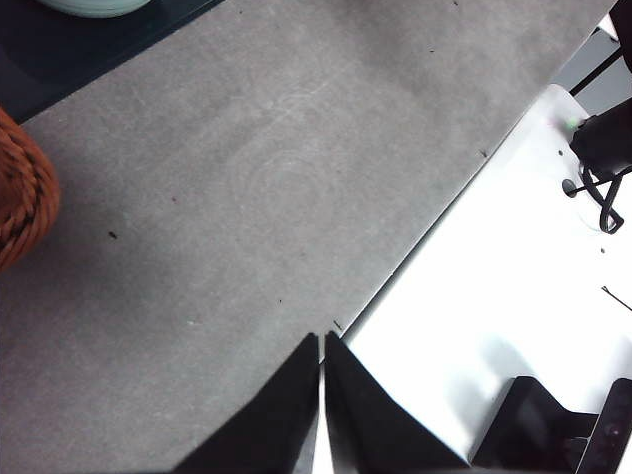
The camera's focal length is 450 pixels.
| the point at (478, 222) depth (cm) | 39.4 |
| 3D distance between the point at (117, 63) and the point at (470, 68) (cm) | 31.6 |
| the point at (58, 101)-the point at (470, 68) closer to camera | point at (58, 101) |
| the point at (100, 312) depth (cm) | 26.5 |
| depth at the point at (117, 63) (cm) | 30.7 |
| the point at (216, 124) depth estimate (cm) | 32.3 |
